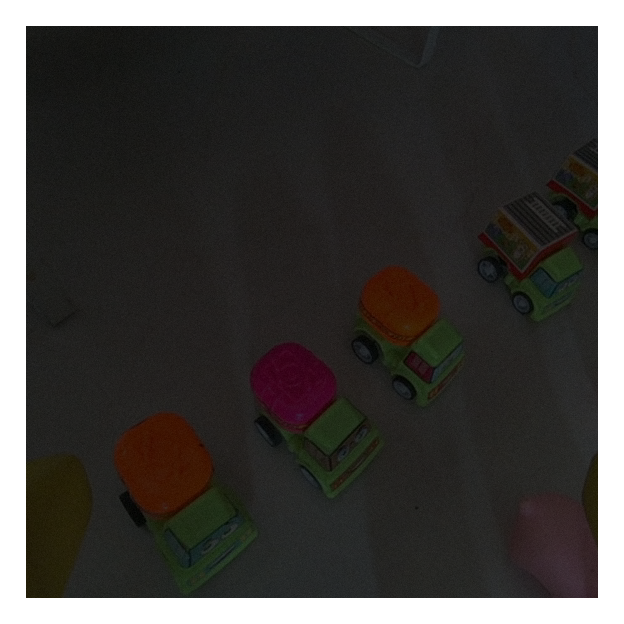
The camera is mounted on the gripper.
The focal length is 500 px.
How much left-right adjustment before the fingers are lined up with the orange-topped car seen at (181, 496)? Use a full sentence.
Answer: The off-center distance of the orange-topped car seen at (181, 496) from the gripper centerline is 4.5 cm to the left.
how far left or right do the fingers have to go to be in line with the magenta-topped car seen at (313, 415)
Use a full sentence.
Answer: The off-center distance of the magenta-topped car seen at (313, 415) from the gripper centerline is 0.7 cm to the left.
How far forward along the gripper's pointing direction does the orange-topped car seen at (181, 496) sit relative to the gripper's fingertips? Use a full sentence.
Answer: In the pointing direction, the distance still to close between the jaws and the orange-topped car seen at (181, 496) is 3.7 cm.
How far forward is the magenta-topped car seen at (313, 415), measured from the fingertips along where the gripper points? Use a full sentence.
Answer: Looking down the gripper's axis, the fingertips are behind the magenta-topped car seen at (313, 415) by 6.5 cm.
